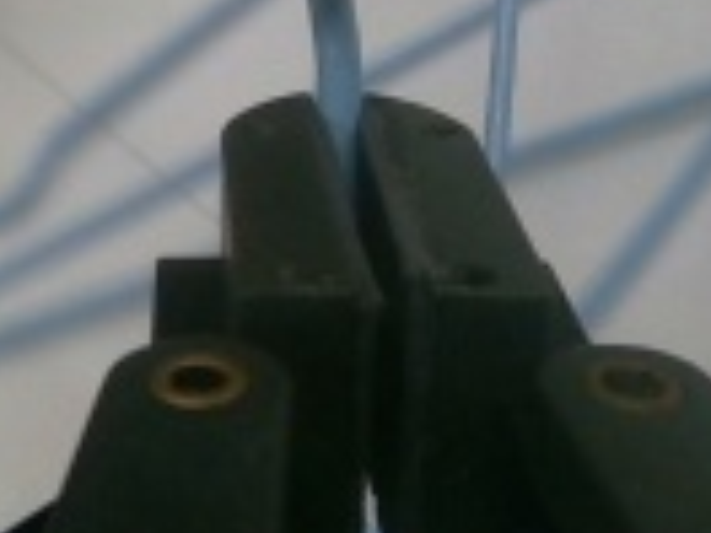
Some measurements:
> Of the spot at (24, 363) and the spot at (471, 519), which sits deeper in the scene? Use a full sentence.
Between the spot at (24, 363) and the spot at (471, 519), the more distant from the lens is the spot at (24, 363).
> Check: the spot at (245, 320) nearer than 20 cm to camera? (yes/no)
Yes
> Can you tell if the spot at (422, 524) is closer to the camera than the spot at (13, 180)? (yes/no)
Yes
